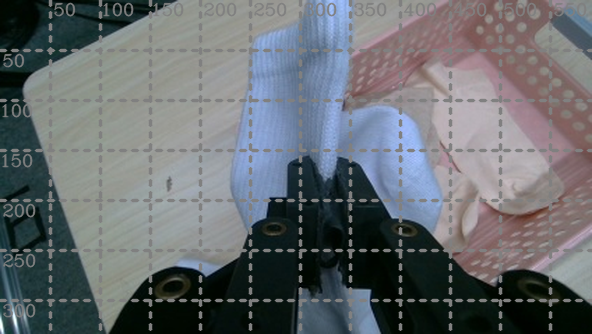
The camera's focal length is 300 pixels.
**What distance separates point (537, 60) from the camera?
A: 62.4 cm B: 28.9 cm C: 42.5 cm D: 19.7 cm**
B

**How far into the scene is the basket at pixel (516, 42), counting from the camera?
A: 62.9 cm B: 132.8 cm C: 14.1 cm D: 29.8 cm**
D

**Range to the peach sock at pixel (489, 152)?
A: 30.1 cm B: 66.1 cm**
A

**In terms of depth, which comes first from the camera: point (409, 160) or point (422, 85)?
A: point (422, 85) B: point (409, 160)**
B

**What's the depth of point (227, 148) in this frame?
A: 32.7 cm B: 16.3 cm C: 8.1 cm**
A

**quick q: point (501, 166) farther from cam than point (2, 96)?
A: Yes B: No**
B

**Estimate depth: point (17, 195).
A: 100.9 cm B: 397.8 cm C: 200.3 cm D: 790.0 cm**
A

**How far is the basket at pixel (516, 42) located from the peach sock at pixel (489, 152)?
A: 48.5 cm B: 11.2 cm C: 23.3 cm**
B

